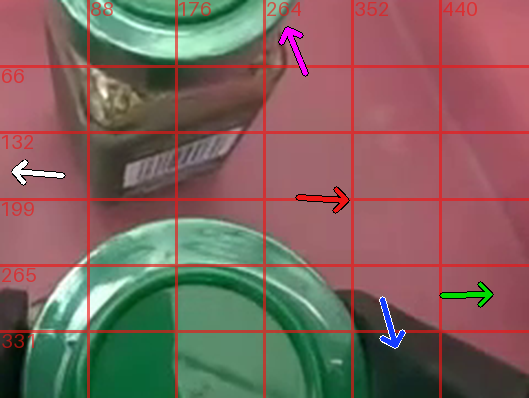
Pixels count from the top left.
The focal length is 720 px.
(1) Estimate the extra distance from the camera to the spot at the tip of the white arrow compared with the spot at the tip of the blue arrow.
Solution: 121 mm
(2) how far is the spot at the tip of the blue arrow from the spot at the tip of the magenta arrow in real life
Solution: 168 mm
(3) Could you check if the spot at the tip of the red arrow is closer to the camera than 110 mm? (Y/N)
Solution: N
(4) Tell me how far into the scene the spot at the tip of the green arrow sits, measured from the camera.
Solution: 237 mm
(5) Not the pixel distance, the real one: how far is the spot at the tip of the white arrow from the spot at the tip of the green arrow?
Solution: 152 mm
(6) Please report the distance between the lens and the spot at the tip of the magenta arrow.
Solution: 242 mm
